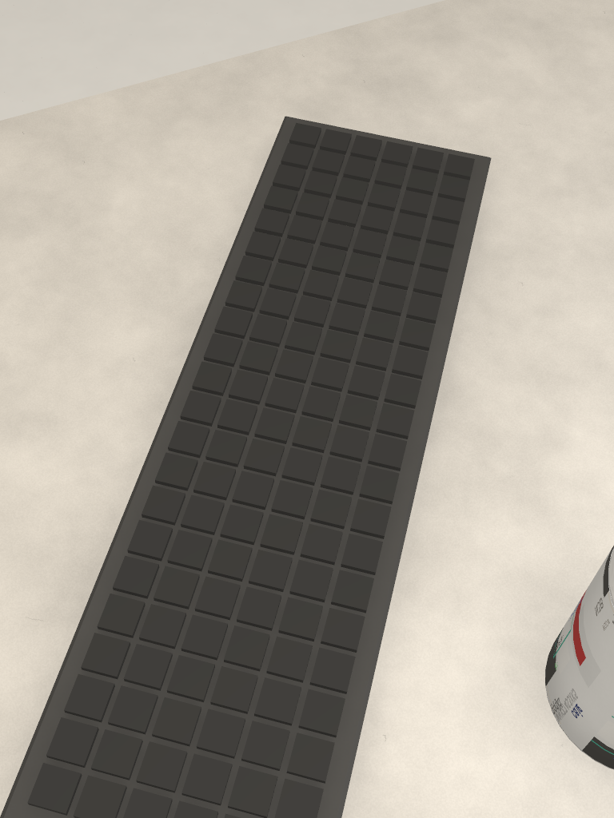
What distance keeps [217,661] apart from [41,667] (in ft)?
0.258

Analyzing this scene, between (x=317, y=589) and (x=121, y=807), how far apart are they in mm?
121

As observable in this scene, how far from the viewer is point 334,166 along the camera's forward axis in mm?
619

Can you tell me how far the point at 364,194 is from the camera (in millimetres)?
607

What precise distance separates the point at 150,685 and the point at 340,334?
0.207 metres

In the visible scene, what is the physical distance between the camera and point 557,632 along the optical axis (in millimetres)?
476

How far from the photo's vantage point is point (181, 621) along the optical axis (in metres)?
0.454

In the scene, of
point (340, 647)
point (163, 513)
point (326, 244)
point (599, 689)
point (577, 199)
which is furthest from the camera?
point (577, 199)

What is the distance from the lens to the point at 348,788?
1.383 ft

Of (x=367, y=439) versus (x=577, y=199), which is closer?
(x=367, y=439)

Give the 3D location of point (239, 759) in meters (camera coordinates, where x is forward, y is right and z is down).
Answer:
(0.425, -0.027, 0.142)

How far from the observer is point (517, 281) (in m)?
0.596

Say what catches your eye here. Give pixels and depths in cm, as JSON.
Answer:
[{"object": "keyboard", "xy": [269, 502], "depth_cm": 49.2}]

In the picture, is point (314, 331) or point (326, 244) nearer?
point (314, 331)

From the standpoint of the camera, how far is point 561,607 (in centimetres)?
48.3

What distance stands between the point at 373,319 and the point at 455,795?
24.1 cm

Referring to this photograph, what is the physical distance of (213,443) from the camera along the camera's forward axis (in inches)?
19.92

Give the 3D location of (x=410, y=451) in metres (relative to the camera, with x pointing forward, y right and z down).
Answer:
(0.511, 0.051, 0.021)
